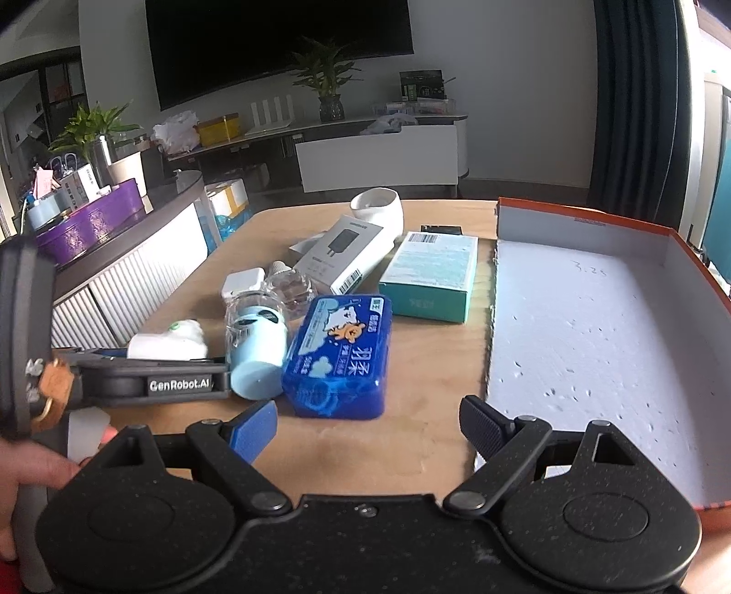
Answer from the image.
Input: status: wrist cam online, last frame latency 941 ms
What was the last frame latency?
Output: 941 ms
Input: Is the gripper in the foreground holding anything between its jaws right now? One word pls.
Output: No
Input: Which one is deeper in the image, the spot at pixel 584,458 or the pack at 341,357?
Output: The pack at 341,357.
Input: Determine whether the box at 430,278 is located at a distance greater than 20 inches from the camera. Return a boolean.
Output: False
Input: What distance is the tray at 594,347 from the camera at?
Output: 8.3 inches.
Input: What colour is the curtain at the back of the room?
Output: The curtain is dark blue.
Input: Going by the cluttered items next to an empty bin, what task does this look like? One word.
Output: Sorting
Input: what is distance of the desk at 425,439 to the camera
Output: 7.0 inches.
